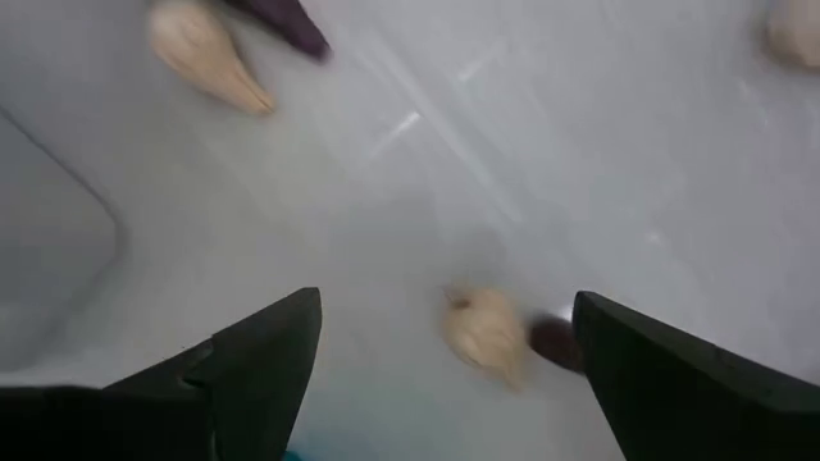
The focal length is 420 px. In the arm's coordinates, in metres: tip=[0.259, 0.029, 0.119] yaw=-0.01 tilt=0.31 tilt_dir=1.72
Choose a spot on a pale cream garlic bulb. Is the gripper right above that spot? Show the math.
Pale cream garlic bulb: at (192, 44)
Going straight down, the gripper lands at: (441, 253)
Gap right in the image ≈ -0.121 m
Gap up in the image ≈ 0.105 m
Image right, in the arm's axes = (cos(yaw), sin(yaw)) = (cos(-0.01), sin(-0.01)) = (1.000, -0.010)
Image up, in the arm's axes = (-sin(yaw), cos(yaw)) = (0.010, 1.000)
Move = gap right · image right + gap up · image up = -0.121 · (1.000, -0.010) + 0.105 · (0.010, 1.000) = (-0.120, 0.106) m
Target = tip + move = (0.259, 0.029) + (-0.120, 0.106) = (0.139, 0.135) m
Distance to move = √((-0.120)² + 0.106²) = 0.160 m
Lined up (within 0.02 m)? 0.160 ≥ 0.02, so no
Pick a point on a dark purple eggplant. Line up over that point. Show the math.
Dark purple eggplant: at (295, 21)
Going straight down, the gripper lands at: (441, 253)
Gap right in the image ≈ -0.078 m
Gap up in the image ≈ 0.124 m
Image right, in the arm's axes = (cos(yaw), sin(yaw)) = (cos(-0.01), sin(-0.01)) = (1.000, -0.010)
Image up, in the arm's axes = (-sin(yaw), cos(yaw)) = (0.010, 1.000)
Move = gap right · image right + gap up · image up = -0.078 · (1.000, -0.010) + 0.124 · (0.010, 1.000) = (-0.077, 0.125) m
Target = tip + move = (0.259, 0.029) + (-0.077, 0.125) = (0.182, 0.154) m
Distance to move = √((-0.077)² + 0.125²) = 0.147 m
Lined up before the move (within 0.02 m)? 0.147 ≥ 0.02, so no
